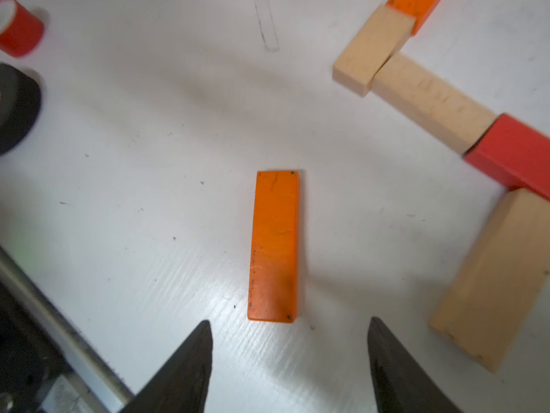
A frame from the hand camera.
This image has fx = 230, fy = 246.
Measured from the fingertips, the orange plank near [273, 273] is 1.8 in away.
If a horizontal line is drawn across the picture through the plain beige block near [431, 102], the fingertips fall below it.
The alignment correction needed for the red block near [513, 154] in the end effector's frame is 5.3 in right and 2.0 in up.
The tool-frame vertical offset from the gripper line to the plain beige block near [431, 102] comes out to 3.0 in up.
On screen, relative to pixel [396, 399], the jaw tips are higher.
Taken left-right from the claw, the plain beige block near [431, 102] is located 3.8 in right.
